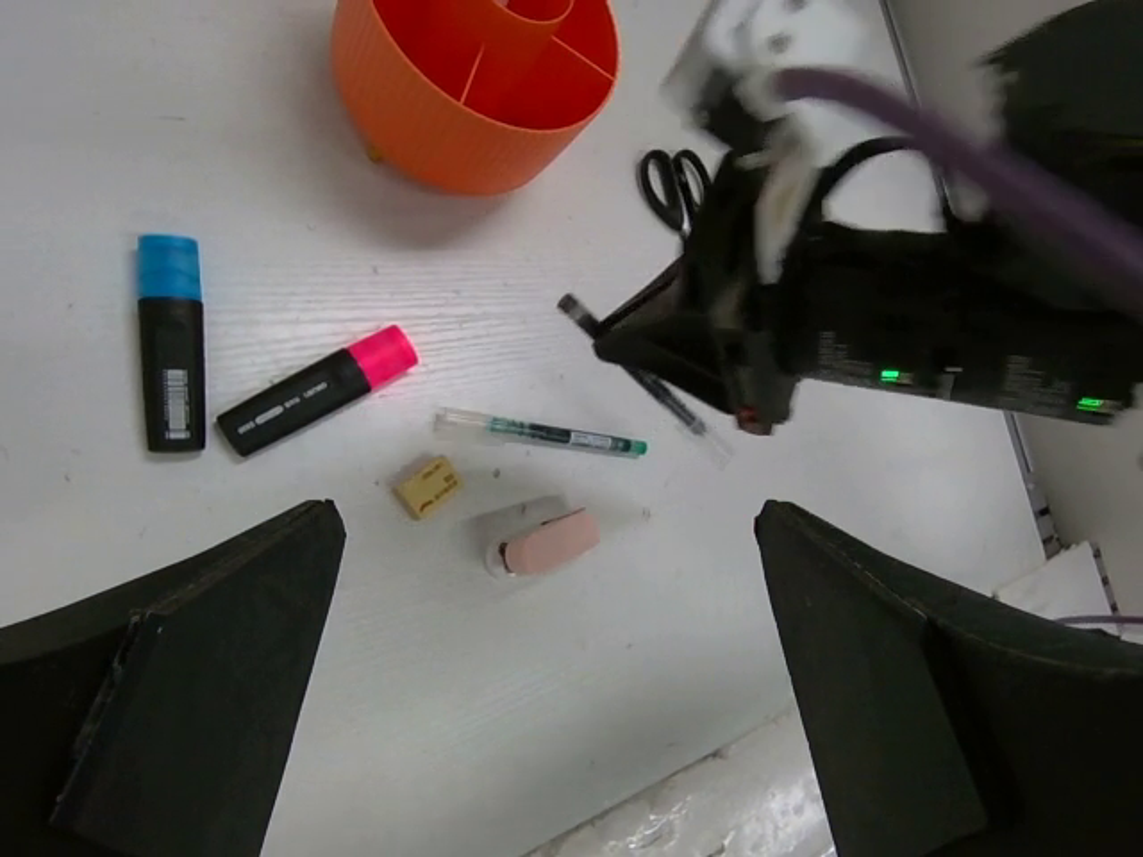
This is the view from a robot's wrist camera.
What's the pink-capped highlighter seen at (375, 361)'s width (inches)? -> Somewhere near 1.0 in.
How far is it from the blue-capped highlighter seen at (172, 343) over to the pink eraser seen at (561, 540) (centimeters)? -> About 21.5 cm.
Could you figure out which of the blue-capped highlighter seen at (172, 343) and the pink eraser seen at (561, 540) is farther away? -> The pink eraser sits farther back.
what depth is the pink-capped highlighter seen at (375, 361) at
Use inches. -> The pink-capped highlighter seen at (375, 361) sits about 14.5 in away.
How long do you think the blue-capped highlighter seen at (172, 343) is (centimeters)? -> It's 10.3 cm long.
